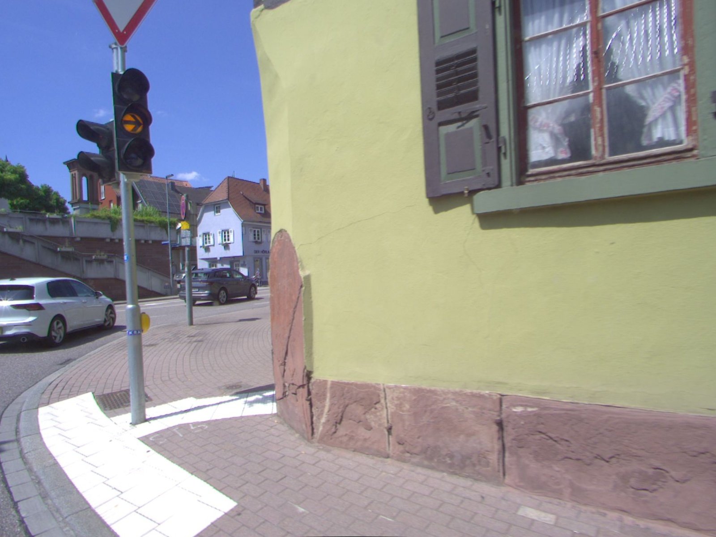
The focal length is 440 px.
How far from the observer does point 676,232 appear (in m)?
2.31

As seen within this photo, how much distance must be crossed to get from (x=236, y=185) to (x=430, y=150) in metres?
42.6

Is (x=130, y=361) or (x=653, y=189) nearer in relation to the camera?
(x=653, y=189)

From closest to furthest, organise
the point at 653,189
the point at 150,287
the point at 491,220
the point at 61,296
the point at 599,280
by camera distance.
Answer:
1. the point at 653,189
2. the point at 599,280
3. the point at 491,220
4. the point at 61,296
5. the point at 150,287

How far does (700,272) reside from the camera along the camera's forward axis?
7.46ft

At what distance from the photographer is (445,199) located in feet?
9.61

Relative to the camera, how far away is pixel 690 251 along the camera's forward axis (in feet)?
7.48

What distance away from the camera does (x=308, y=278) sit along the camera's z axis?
11.5 ft

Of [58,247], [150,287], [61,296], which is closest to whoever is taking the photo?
[61,296]

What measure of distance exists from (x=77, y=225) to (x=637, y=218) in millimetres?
32575

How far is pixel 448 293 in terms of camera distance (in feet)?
9.62

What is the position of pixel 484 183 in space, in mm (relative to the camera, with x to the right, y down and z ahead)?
(780, -503, 2736)

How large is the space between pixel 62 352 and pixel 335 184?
7.93 m

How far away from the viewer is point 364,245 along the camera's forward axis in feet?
10.7

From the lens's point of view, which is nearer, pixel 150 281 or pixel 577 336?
pixel 577 336

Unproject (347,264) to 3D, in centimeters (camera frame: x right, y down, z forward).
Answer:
(-8, -3, 336)

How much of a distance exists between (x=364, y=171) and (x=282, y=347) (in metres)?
5.24

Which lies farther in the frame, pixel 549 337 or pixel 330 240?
pixel 330 240

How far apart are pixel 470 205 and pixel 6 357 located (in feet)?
30.2

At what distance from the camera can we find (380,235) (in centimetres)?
319

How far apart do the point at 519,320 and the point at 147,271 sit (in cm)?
3094

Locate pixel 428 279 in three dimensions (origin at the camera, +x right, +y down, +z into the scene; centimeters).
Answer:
(48, 7, 300)

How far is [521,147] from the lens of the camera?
278 centimetres
